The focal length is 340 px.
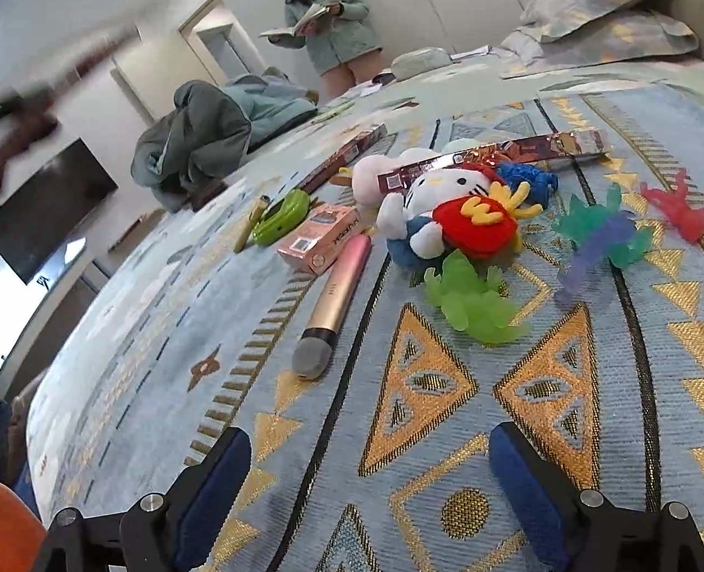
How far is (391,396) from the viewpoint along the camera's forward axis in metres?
0.13

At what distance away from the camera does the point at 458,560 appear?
7.3 cm

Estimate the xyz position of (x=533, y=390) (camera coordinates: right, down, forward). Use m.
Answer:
(0.065, 0.036, 0.105)

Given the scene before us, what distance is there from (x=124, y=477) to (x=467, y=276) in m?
0.26

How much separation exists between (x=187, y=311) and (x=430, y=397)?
28.1cm

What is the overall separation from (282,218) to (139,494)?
26.5cm

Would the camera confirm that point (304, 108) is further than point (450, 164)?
Yes

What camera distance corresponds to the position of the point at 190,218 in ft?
2.56

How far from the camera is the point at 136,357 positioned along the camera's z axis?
320 mm

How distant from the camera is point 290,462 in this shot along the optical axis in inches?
5.14

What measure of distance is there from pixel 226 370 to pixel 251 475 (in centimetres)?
8.6

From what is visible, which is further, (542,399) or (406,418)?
(406,418)

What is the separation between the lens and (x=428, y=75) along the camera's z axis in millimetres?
856

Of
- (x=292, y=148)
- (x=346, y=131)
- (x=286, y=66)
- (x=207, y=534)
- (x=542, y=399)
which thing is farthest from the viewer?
(x=286, y=66)

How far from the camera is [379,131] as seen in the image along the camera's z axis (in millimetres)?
428

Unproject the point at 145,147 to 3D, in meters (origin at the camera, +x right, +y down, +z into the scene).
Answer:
(-0.666, -0.478, 0.893)

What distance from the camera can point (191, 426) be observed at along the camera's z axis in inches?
7.12

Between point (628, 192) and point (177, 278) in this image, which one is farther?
point (177, 278)

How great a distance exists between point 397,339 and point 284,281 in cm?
12.6

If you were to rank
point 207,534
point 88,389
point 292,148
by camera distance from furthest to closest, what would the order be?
point 292,148 → point 88,389 → point 207,534

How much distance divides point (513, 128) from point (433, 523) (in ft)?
1.12

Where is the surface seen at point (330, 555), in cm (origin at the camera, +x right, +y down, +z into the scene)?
(-0.9, 9.3, 9.1)

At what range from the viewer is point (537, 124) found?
0.909ft
